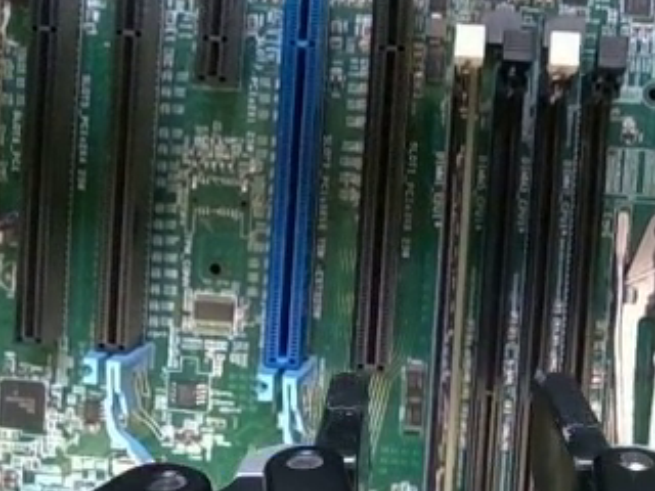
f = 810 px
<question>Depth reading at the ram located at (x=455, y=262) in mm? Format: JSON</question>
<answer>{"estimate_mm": 191}</answer>
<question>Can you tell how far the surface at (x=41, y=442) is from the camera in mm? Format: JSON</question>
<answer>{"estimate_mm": 211}</answer>
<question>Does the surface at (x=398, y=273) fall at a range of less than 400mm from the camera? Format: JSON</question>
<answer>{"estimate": true}</answer>
